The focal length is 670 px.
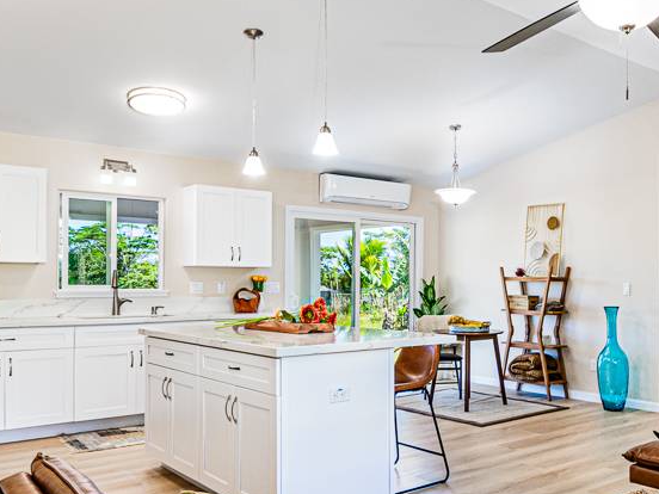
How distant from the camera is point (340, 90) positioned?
5431 millimetres

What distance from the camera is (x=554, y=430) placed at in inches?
203

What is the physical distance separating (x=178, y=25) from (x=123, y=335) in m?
2.53

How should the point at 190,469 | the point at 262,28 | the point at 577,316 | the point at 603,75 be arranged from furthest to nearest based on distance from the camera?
1. the point at 577,316
2. the point at 603,75
3. the point at 262,28
4. the point at 190,469

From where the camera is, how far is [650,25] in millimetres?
2915

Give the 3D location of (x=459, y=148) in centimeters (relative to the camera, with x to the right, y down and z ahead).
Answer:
(137, -101, 703)

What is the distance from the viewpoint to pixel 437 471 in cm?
405

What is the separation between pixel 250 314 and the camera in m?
6.73

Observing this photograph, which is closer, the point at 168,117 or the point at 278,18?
the point at 278,18

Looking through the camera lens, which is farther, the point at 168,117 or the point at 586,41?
the point at 168,117

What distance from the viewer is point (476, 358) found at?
25.6ft

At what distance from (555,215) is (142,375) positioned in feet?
14.3

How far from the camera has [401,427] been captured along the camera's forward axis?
5.44 m

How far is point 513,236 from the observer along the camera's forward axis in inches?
295

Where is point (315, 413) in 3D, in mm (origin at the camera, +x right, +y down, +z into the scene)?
(-53, 771, 3083)

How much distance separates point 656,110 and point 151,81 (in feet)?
14.3

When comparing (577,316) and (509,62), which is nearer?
(509,62)

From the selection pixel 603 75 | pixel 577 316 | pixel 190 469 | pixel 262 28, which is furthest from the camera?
pixel 577 316

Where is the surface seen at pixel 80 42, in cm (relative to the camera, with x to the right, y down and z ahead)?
(-146, -122, 459)

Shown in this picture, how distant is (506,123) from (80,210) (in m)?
3.88

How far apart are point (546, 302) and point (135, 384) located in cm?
394

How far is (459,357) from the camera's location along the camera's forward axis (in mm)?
6597

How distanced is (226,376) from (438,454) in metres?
1.78
